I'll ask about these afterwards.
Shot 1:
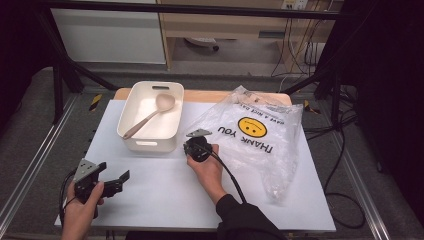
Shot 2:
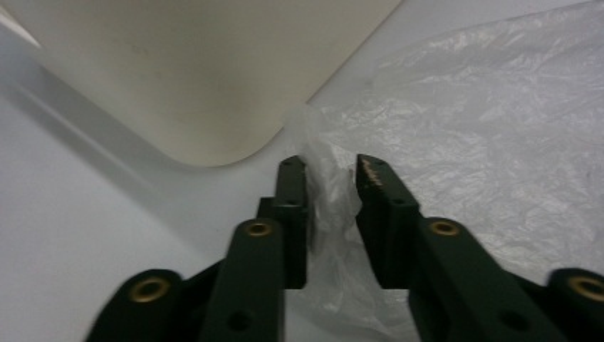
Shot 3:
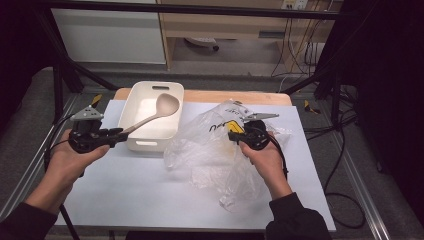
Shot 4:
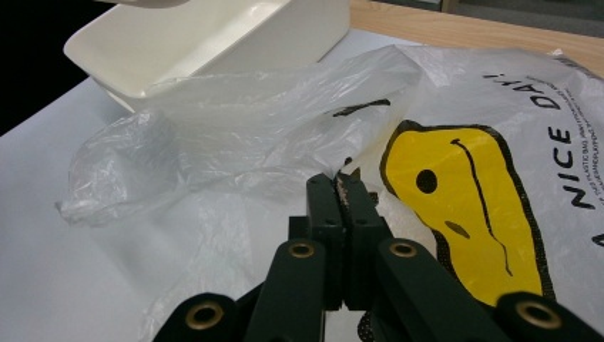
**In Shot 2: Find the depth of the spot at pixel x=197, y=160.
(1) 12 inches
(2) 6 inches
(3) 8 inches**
2

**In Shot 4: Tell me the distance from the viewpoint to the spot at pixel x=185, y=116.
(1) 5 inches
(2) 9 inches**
2

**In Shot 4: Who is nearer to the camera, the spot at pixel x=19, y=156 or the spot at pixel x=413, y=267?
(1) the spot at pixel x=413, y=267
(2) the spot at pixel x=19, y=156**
1

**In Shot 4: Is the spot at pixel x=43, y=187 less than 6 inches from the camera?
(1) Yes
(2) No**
2

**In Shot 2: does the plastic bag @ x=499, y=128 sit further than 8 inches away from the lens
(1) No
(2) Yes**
1

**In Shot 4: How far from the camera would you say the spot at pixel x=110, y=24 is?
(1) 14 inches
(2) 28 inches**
1

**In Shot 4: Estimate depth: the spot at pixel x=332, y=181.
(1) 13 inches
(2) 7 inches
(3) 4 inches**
3

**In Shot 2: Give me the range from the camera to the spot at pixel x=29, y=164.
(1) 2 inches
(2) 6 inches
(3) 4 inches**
2

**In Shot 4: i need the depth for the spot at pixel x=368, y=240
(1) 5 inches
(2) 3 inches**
2

